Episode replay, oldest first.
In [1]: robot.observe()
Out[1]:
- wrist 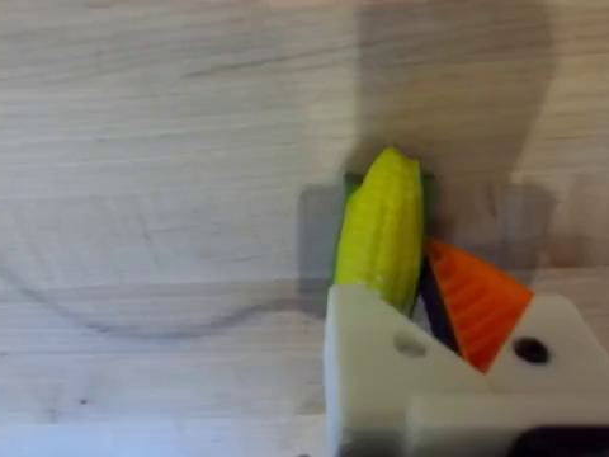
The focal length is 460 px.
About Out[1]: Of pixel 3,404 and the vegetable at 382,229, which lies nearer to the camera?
Comparing pixel 3,404 and the vegetable at 382,229, the smaller distance from the camera belongs to the vegetable at 382,229.
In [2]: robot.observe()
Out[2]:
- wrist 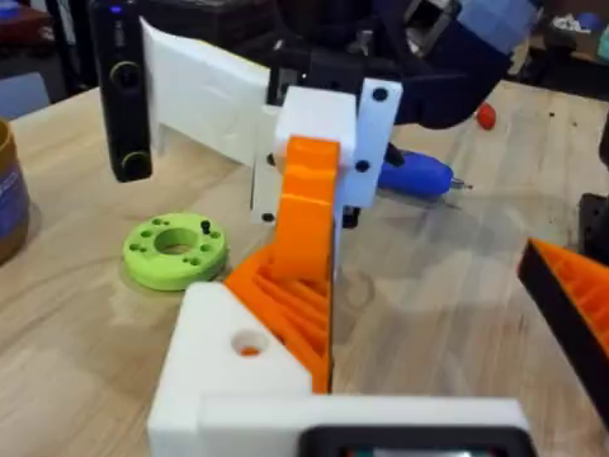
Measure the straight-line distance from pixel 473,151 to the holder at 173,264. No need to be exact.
Pixel 473,151 and the holder at 173,264 sit about 44 centimeters from each other.
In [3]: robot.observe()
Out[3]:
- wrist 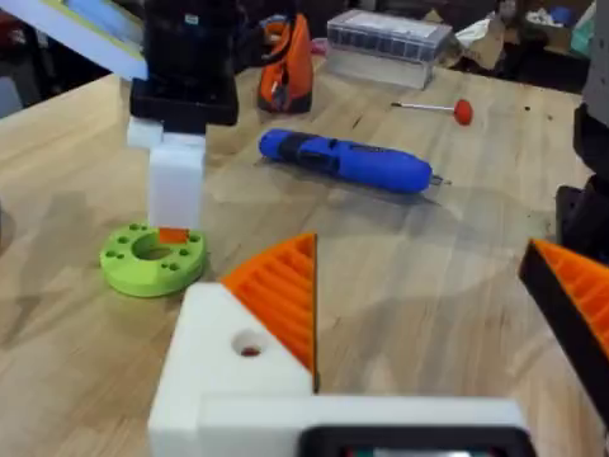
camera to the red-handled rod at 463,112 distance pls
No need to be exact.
The z-distance from the camera to the red-handled rod at 463,112 is 70 centimeters.
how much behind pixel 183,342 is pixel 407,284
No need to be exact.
Along the optical axis, pixel 407,284 is offset behind pixel 183,342 by 28 centimeters.
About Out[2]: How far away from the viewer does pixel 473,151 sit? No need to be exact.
The depth at pixel 473,151 is 63 centimeters.
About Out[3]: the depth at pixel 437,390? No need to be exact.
The camera is separated from pixel 437,390 by 33 centimeters.
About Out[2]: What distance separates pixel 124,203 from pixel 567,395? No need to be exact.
Measured in 3D, the distance from pixel 124,203 to pixel 567,395 is 43 centimeters.
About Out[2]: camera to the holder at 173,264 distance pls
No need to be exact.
The distance between the lens and the holder at 173,264 is 38 centimeters.
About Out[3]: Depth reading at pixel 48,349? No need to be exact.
The picture puts pixel 48,349 at a depth of 33 centimeters.
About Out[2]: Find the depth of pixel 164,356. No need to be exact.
From where the picture was taken, pixel 164,356 is about 34 centimeters away.
